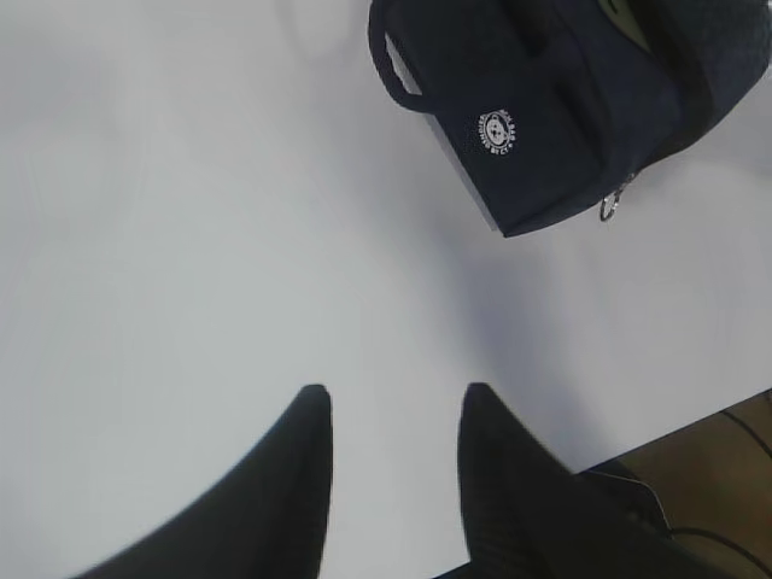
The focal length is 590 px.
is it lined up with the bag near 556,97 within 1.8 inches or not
No.
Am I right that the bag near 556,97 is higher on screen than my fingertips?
Yes.
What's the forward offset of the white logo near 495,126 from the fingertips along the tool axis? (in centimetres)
32.8 centimetres.
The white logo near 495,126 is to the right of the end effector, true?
Yes.
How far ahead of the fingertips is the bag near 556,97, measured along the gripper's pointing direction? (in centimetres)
27.2 centimetres.
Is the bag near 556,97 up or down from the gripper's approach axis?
Up.
